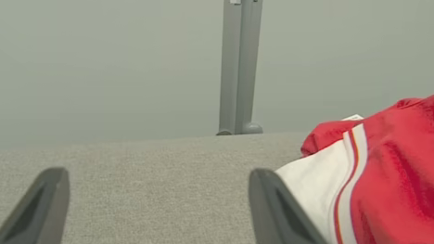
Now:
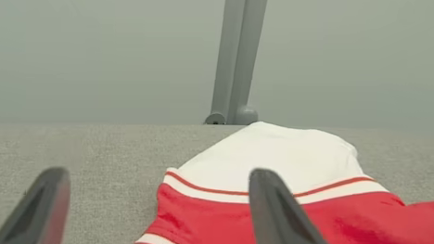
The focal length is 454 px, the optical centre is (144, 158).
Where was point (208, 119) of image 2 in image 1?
[216, 134]
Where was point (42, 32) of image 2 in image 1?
[64, 71]
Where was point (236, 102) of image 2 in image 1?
[242, 119]
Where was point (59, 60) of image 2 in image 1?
[81, 94]
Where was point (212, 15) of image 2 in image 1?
[212, 43]
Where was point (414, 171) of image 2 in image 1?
hidden
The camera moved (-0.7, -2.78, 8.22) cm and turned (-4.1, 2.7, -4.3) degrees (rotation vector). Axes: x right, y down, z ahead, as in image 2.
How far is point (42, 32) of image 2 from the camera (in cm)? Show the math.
Same point in image 1: (64, 71)
Lens distortion: small
Corrected for the turn = (64, 71) rotated by (4.1, -2.7, 4.3) degrees = (48, 29)
Shift in x = 48 − 42 = 6 px, too small to triangulate
Depth ≈ 68.3 cm
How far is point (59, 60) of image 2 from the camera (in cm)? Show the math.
Same point in image 1: (81, 94)
Lens distortion: small
Corrected for the turn = (81, 94) rotated by (4.1, -2.7, 4.3) degrees = (64, 54)
Shift in y = 54 − 60 = -6 px, too small to triangulate
Depth ≈ 70.8 cm
